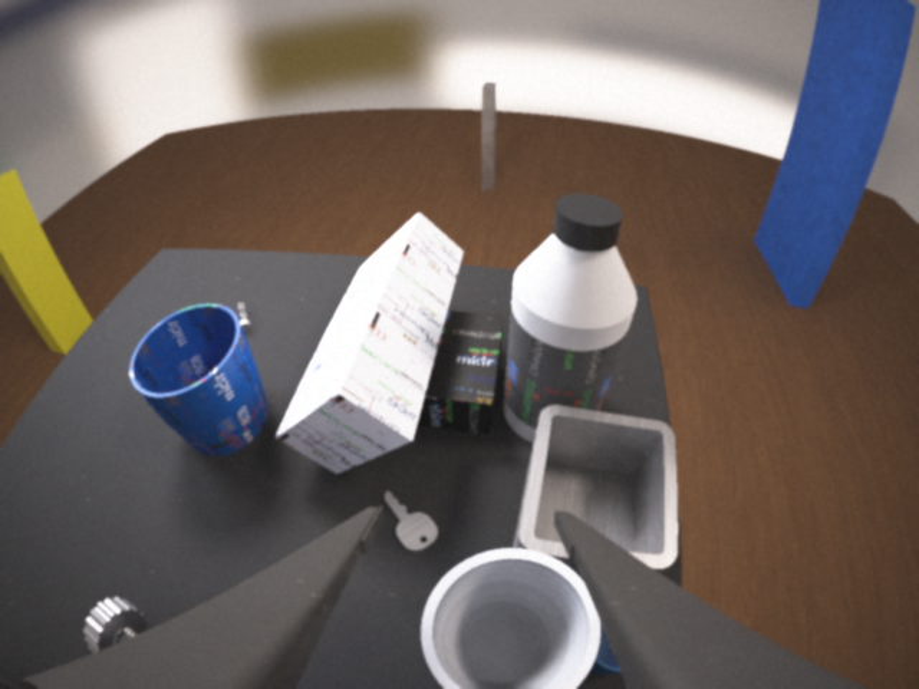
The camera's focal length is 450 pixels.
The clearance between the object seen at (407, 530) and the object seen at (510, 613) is 4.4 centimeters.
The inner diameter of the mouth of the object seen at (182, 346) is 7.2 centimeters.
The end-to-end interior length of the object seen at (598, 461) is 6.6 centimeters.
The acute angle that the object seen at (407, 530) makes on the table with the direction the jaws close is 51°.
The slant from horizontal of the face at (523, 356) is 90°.
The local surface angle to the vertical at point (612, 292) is 33°.
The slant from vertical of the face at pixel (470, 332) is 90°.
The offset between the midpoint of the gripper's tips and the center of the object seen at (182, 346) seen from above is 19.8 centimeters.
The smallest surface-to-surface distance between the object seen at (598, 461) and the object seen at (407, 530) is 4.0 centimeters.
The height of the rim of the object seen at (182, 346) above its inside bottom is 6.5 centimeters.
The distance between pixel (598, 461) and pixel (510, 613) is 9.7 centimeters.
